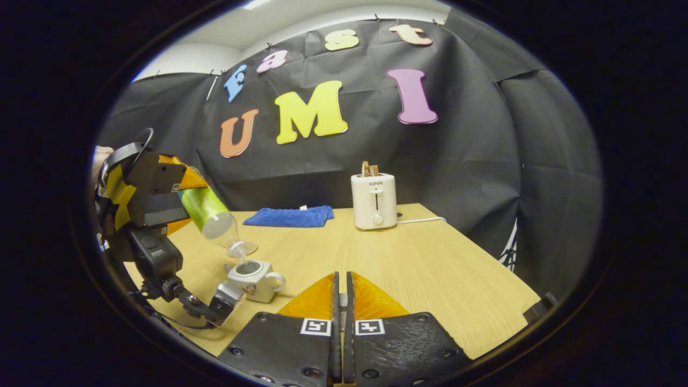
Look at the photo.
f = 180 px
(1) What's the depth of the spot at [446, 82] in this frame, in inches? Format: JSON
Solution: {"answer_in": 18.4}
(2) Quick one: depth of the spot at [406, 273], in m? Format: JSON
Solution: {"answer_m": 0.254}
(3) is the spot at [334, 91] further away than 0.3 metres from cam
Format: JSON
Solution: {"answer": true}
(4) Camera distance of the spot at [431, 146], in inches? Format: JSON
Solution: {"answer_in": 22.7}
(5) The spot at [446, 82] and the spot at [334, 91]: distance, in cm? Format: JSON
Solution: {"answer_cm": 50.6}
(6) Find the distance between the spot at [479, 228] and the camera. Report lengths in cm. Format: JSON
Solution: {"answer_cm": 54.1}
